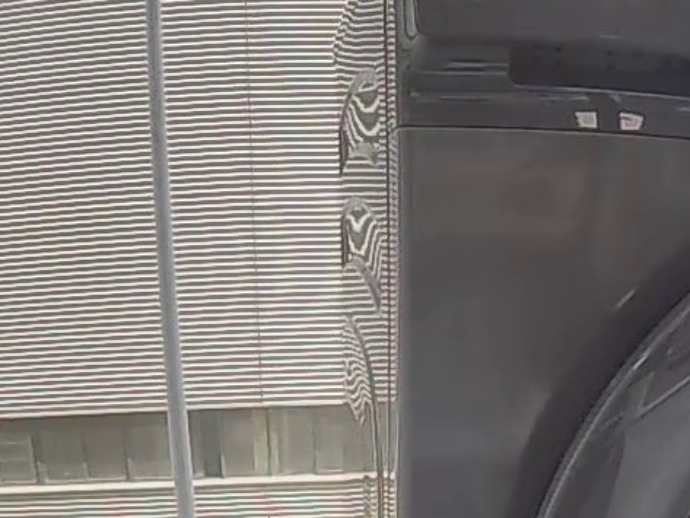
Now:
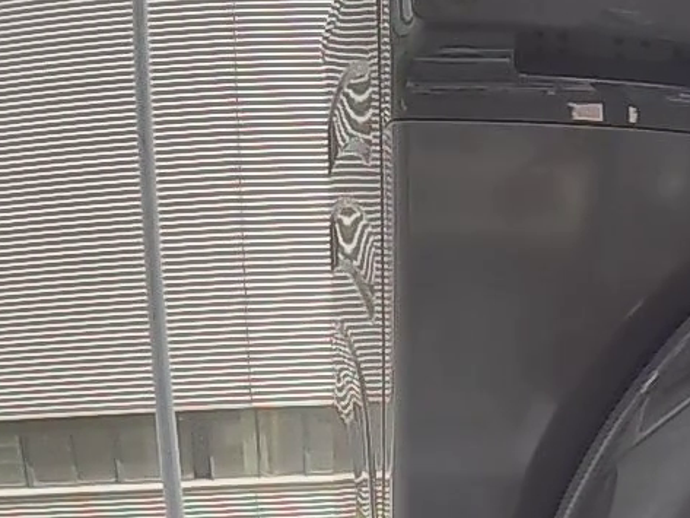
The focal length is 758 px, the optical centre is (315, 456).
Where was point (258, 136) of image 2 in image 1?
[270, 135]
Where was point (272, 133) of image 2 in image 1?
[283, 132]
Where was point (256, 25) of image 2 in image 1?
[269, 25]
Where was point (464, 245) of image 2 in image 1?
[464, 245]
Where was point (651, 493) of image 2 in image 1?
[643, 479]
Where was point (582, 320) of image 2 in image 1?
[576, 315]
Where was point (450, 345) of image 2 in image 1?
[451, 338]
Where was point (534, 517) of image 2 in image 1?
[531, 501]
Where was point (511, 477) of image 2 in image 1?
[509, 463]
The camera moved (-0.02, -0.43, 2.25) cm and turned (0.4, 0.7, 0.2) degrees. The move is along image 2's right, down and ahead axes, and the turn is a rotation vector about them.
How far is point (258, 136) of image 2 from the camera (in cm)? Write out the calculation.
Same point in image 1: (270, 135)
Lens distortion: too large to triangulate
Depth by eye ≈ 90.6 cm
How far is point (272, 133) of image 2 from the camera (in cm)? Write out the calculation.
Same point in image 1: (283, 132)
Lens distortion: too large to triangulate
Depth by eye ≈ 90.5 cm
